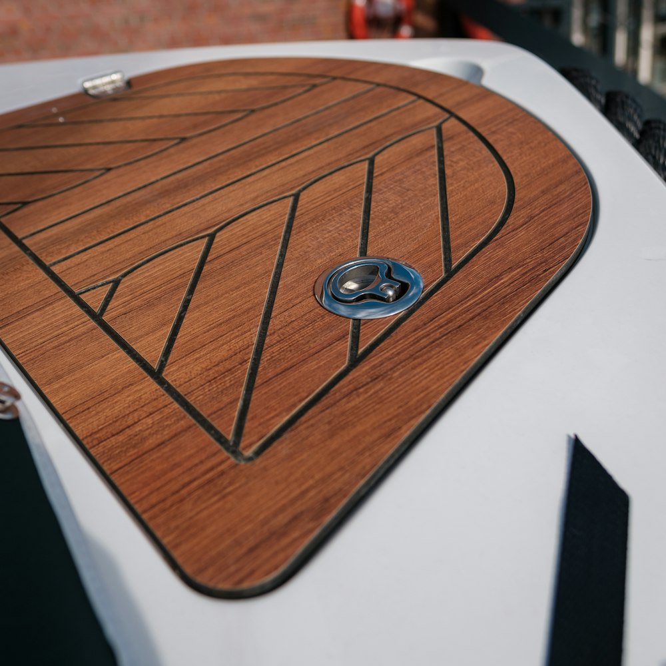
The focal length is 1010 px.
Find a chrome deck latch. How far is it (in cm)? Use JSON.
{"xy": [369, 287], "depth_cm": 70.8}
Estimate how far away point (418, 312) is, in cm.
68.7
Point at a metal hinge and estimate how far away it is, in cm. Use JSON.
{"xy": [105, 84], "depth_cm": 113.6}
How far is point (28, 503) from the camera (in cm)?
59.2
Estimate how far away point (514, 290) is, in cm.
69.4
